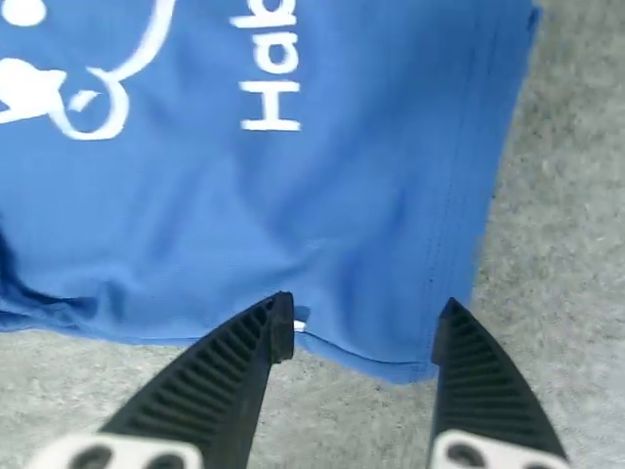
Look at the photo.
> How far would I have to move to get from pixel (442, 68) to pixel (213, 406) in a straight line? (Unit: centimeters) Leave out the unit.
13.4
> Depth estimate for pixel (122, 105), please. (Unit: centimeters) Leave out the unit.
16.7
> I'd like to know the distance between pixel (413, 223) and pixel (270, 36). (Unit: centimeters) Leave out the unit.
9.1
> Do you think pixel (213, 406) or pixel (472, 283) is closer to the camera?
pixel (213, 406)
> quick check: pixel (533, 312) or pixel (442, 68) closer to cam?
pixel (442, 68)
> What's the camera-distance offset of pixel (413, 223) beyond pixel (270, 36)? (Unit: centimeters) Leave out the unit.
2.8
